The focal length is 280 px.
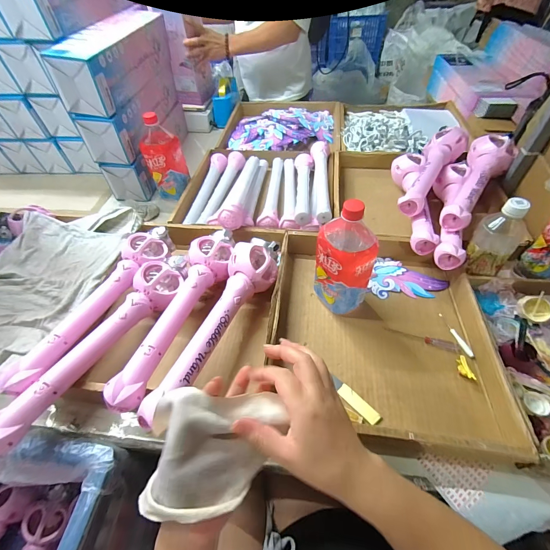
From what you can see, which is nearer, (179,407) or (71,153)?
(179,407)

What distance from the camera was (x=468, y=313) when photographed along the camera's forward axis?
1.647ft

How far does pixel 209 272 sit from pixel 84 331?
0.744 feet

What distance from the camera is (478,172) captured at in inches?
24.03

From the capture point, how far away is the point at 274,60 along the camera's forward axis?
1.06 m

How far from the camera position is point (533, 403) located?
16.54 inches

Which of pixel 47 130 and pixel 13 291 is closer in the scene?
pixel 13 291

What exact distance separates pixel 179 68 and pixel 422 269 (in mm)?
963

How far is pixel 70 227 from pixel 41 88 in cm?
39.4

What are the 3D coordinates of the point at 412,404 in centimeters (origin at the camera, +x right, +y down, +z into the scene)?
(20.9, 19.6, 43.6)

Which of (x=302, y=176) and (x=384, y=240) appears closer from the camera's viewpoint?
(x=384, y=240)

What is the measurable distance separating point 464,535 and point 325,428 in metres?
0.15

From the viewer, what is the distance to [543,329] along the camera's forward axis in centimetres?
49.0

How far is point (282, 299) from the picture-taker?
561mm

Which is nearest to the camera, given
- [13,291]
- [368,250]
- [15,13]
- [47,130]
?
[368,250]

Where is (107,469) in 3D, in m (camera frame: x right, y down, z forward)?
(-0.222, 0.257, 0.374)

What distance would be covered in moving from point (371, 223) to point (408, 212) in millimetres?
124

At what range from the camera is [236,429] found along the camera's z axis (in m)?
0.26

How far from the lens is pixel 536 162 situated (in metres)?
0.60

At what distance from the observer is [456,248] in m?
0.50

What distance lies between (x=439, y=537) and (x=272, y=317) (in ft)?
1.04

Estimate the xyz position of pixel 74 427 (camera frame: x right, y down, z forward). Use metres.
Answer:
(-0.313, 0.237, 0.440)

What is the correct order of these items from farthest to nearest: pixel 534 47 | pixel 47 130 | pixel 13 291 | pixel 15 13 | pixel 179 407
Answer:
pixel 534 47 → pixel 47 130 → pixel 15 13 → pixel 13 291 → pixel 179 407
